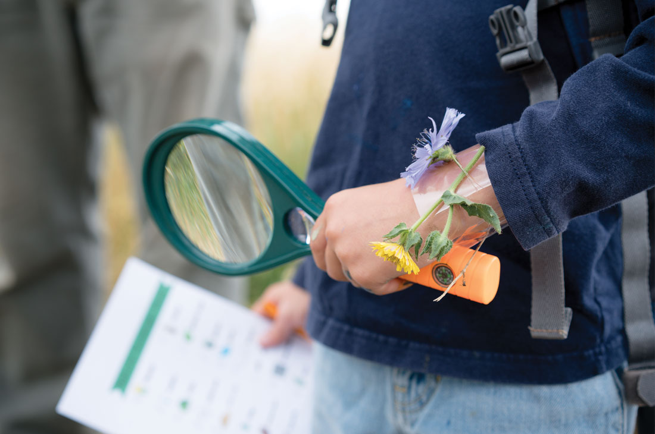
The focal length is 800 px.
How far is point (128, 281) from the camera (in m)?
0.548
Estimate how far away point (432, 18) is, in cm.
40.8
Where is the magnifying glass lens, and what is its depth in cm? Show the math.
Position in the image: (218, 199)
Edge pixels: (182, 139), (254, 258)
Size in pixels = √((254 - 182)² + (258 - 139)²) = 139 px
Physical size ≈ 8.1 cm
Depth = focal length × physical size / size in pixels = 800 × 8.1 / 139 = 46.6 cm
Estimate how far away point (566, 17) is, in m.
0.386
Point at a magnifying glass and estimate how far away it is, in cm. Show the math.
Position in the image: (258, 207)
Edge pixels: (145, 168), (493, 291)
Size in pixels = √((493 - 145)² + (291 - 168)²) = 369 px
Physical size ≈ 21.3 cm
Depth = focal length × physical size / size in pixels = 800 × 21.3 / 369 = 46.2 cm
